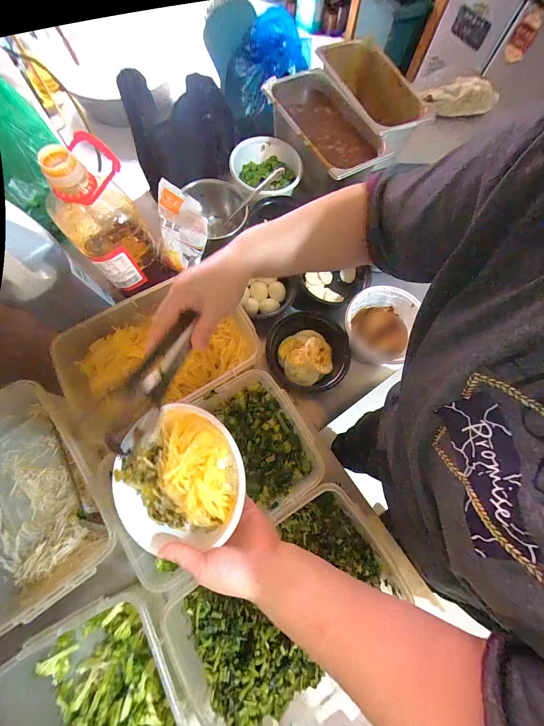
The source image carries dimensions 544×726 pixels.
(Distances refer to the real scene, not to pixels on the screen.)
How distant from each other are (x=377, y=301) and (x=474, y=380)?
0.416 metres

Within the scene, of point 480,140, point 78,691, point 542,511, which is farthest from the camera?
point 78,691

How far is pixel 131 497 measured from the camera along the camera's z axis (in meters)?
0.344

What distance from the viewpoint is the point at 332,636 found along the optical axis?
24.3cm

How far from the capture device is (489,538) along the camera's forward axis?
0.693 feet

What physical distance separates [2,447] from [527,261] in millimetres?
756

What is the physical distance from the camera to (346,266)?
38.6cm

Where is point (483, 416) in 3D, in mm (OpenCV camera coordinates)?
(176, 44, 232)

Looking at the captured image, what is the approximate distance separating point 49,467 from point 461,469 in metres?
0.616

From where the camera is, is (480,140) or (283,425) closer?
(480,140)

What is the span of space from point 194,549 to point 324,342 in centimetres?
42.7

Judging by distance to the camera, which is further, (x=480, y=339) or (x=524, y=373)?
(x=480, y=339)

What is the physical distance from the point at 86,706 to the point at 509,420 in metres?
0.664

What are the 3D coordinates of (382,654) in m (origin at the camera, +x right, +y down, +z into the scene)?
(0.092, 0.241, 0.231)

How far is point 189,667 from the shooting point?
0.376 m

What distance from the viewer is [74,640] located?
1.391 feet

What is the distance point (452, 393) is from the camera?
247 mm

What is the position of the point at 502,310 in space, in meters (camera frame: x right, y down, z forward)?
(0.173, -0.039, 0.210)

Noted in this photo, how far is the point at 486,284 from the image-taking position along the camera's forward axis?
0.219 m

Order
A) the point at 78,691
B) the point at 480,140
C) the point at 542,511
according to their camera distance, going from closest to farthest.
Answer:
1. the point at 542,511
2. the point at 480,140
3. the point at 78,691

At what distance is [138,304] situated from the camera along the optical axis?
0.498 m

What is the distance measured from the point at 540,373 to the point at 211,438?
0.963ft
